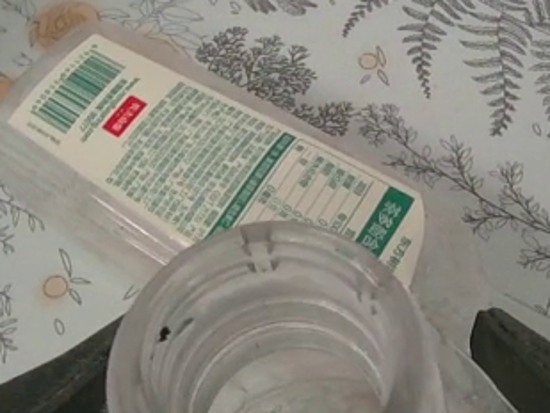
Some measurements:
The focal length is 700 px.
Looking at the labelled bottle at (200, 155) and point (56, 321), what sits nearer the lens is the labelled bottle at (200, 155).
